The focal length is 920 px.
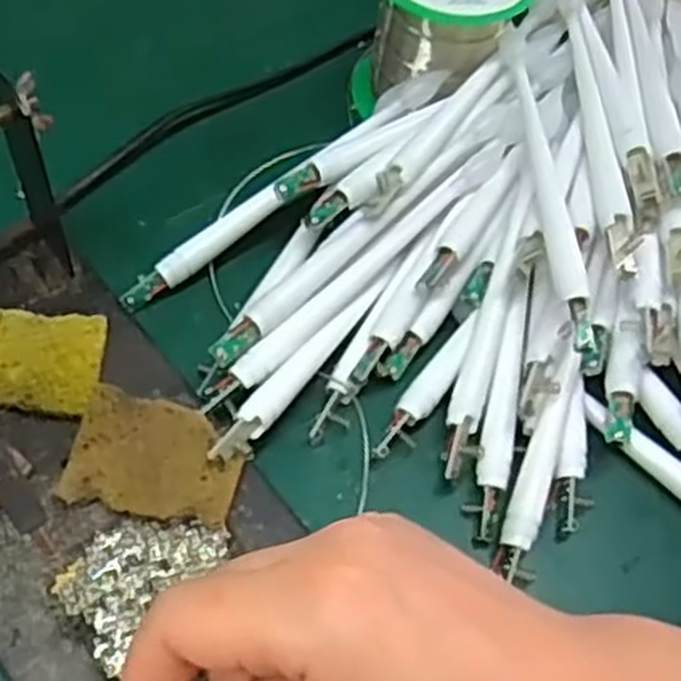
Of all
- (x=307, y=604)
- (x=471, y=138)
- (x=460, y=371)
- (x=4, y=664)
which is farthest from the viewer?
(x=471, y=138)

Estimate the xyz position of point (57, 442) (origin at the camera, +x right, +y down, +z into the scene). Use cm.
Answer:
(-9.6, 3.5, 30.7)

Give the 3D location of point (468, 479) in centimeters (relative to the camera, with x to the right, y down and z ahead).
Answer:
(4.5, 4.9, 32.4)

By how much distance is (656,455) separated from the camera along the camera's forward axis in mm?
331

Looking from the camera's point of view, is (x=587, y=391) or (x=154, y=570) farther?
(x=587, y=391)

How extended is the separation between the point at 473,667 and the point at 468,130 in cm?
22.3

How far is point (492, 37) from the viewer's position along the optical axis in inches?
14.97

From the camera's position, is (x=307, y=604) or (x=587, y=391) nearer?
(x=307, y=604)

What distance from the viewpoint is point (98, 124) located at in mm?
393

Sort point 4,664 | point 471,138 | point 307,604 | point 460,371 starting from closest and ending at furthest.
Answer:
point 307,604
point 4,664
point 460,371
point 471,138

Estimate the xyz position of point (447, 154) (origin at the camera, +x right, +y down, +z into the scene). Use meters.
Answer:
(0.040, -0.070, 0.356)

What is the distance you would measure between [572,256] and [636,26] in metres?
0.135

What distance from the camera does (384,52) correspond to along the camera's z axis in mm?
391

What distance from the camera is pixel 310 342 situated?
1.070 ft

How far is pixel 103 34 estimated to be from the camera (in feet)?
1.384

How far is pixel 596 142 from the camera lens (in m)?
0.353

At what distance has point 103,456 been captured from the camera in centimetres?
29.6

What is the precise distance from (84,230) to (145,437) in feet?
0.348

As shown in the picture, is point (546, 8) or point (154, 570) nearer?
point (154, 570)

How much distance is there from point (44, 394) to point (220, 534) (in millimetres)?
79

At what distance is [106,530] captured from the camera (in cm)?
28.9

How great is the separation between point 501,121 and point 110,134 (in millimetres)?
162

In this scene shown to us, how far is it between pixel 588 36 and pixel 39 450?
0.892 ft
